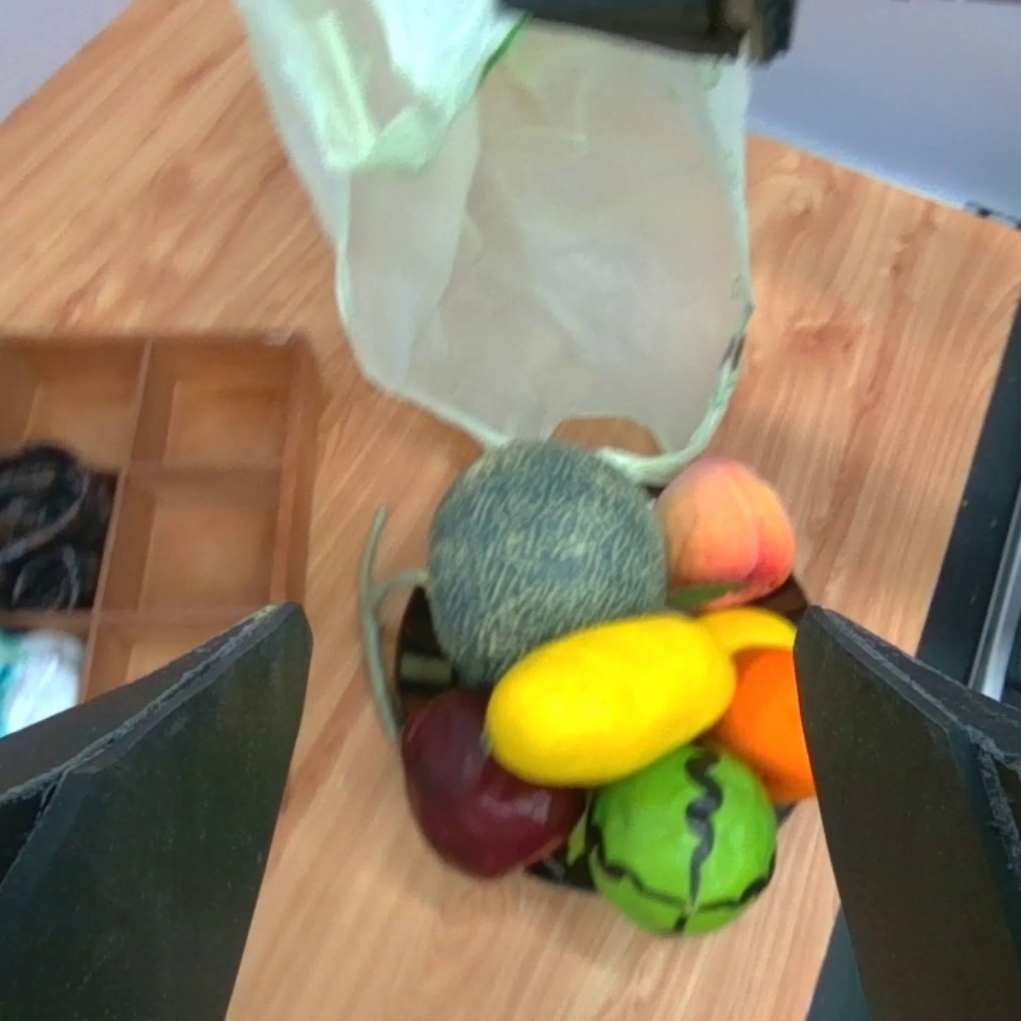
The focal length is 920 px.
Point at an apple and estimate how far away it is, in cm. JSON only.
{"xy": [471, 790], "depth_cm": 37.9}
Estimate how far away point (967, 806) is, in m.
0.088
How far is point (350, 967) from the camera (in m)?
0.427
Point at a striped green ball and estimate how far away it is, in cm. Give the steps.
Location: (684, 837)
Endpoints: (624, 915), (736, 757)
Span in pixels = √((736 − 624)² + (915 − 757)²) = 194 px
Physical span ≈ 7.9 cm
Depth = focal length × physical span / span in pixels = 920 × 7.9 / 194 = 37.5 cm
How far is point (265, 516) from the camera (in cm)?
52.1
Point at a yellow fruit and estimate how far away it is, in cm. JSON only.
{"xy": [607, 695], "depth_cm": 34.3}
